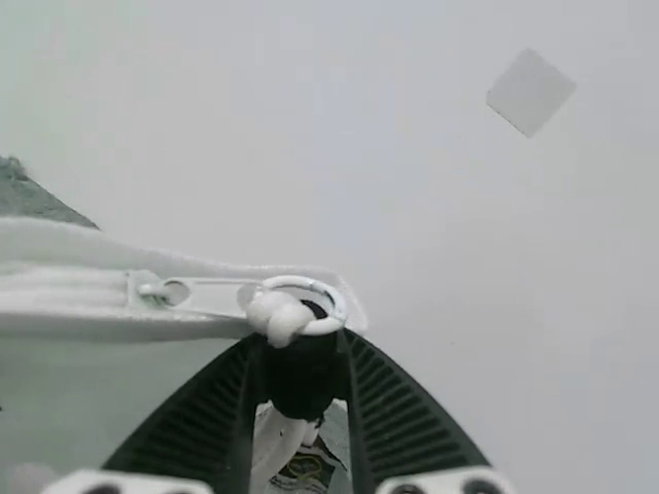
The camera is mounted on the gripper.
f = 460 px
The distance from the camera to the spot at (376, 19) comes out to 390 millimeters.
The distance from the camera to the spot at (580, 374) comes out to 393 millimeters.
The distance from the camera to the spot at (327, 65) comes out to 402 millimeters.
The distance from the camera to the spot at (498, 35) comes out to 373 millimeters.
The distance from the camera to the spot at (507, 138) comes out to 381 millimeters.
